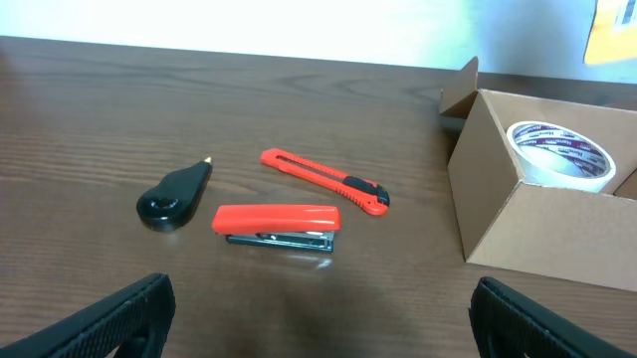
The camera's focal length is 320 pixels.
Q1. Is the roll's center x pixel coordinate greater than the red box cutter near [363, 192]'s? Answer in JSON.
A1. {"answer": "yes"}

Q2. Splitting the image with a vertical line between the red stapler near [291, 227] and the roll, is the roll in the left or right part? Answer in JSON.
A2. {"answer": "right"}

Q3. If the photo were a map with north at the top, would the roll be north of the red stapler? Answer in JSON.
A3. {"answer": "yes"}

